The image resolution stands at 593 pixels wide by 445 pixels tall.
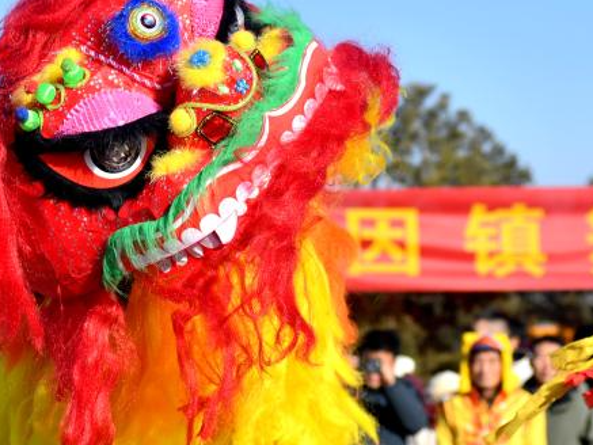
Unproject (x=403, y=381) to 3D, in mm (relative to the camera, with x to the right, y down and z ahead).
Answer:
(534, 795, 7234)

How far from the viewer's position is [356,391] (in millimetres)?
3940

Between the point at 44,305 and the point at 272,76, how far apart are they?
2.28 feet

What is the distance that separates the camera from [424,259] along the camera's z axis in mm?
9648

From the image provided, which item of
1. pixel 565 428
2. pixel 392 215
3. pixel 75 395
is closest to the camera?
pixel 75 395

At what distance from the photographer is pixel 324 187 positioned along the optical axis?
10.6 feet

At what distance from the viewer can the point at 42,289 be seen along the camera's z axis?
3.14 meters

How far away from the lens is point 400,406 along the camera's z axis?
6.81 metres

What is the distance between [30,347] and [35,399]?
0.12m

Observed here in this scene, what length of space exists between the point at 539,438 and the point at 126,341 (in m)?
3.73

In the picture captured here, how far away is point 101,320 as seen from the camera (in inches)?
121

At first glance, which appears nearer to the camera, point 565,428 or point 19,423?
point 19,423

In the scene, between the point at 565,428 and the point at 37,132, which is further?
the point at 565,428

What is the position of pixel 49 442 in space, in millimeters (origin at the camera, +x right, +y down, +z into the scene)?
(-523, 469, 3140)

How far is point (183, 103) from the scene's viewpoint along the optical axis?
3063mm

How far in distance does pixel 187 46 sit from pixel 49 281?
58 centimetres

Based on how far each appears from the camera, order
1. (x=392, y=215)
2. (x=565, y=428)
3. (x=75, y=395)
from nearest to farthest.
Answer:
1. (x=75, y=395)
2. (x=565, y=428)
3. (x=392, y=215)

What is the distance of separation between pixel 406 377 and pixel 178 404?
15.9ft

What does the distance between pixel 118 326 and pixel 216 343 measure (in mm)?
210

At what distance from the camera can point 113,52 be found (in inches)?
123

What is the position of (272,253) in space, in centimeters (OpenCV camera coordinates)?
(-5, 6, 306)

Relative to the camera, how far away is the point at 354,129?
3.21 m

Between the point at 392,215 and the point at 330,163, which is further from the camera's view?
the point at 392,215
